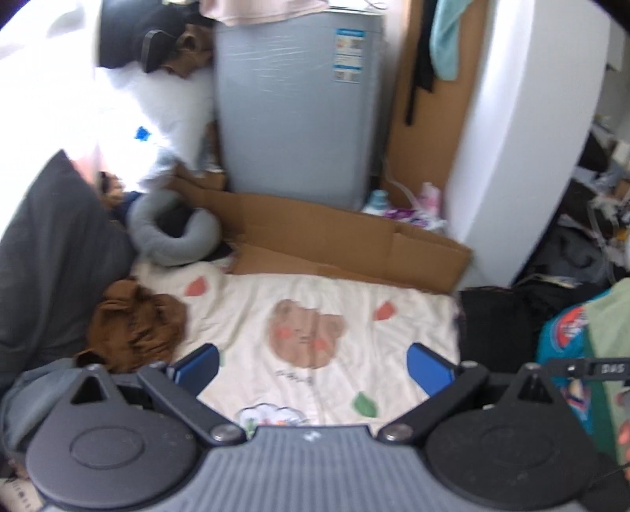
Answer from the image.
In the real scene, the cream bear-print sheet seen at column 354, row 299 and the grey washing machine seen at column 295, row 106 are separated by 56.1cm, point to point.
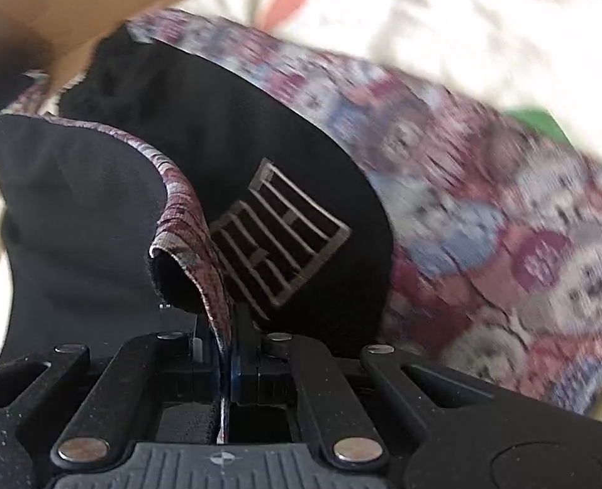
In the real scene, the spot at column 353, row 102 and the white maze-like logo seen at column 280, row 237 are separated by 8.2cm, point to point.
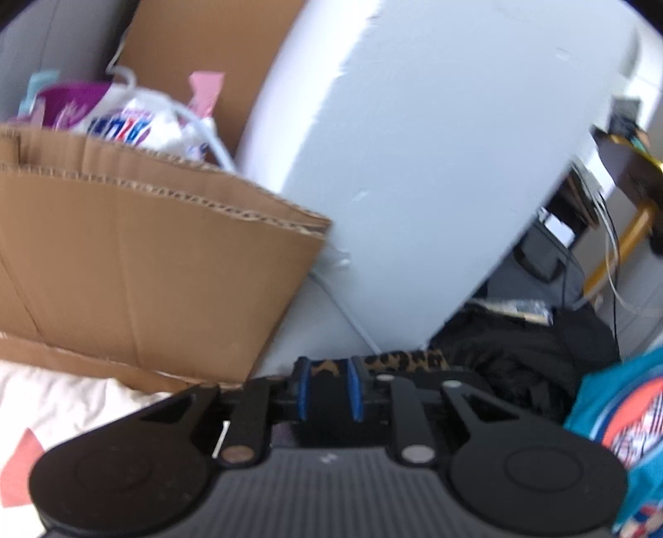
In the real scene, the white wall seen at column 414, row 145 and the spot at column 314, row 523 are separated by 20.9cm, point to point.
